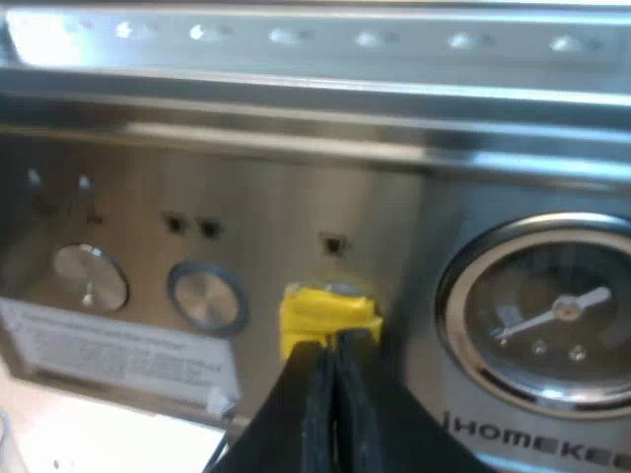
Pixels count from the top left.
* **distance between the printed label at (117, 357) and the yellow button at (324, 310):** 0.067 m
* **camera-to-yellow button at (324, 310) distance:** 0.121 m
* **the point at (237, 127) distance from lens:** 0.103 m
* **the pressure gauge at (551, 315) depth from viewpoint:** 0.113 m
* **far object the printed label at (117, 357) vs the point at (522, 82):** The printed label at (117, 357)
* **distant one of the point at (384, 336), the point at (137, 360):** The point at (137, 360)
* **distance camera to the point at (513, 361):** 0.121 m
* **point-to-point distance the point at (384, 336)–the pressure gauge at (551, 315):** 0.033 m
